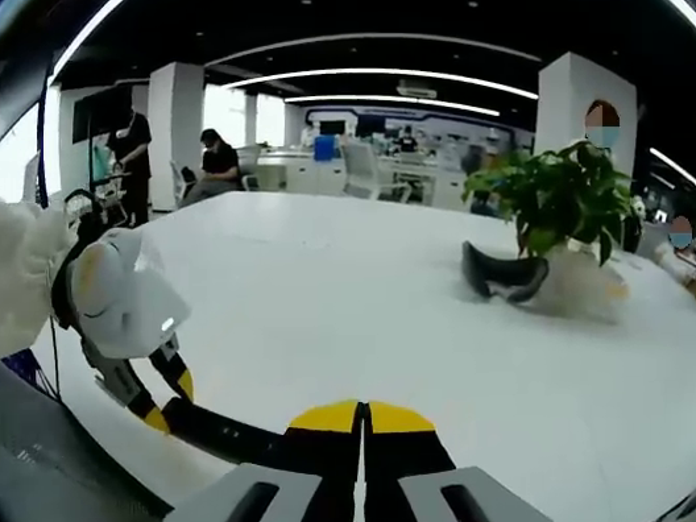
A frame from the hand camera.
The estimated depth of pixel (237,82) from the camera is 388.1 cm.
The estimated depth of pixel (462,233) from the camera is 80.7 cm.
The estimated depth of pixel (363,281) from the camera is 50.6 cm.
The estimated depth of pixel (210,272) from the camera is 51.7 cm.
